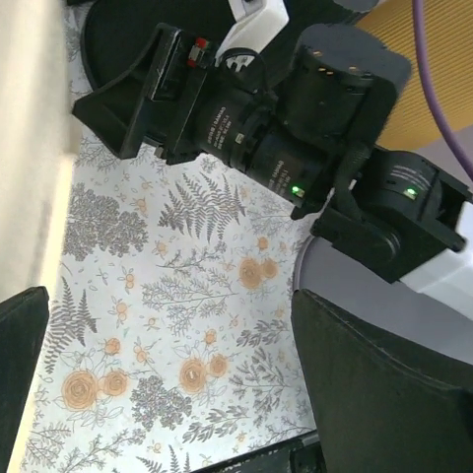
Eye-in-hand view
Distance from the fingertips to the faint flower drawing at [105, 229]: 35.7 cm.
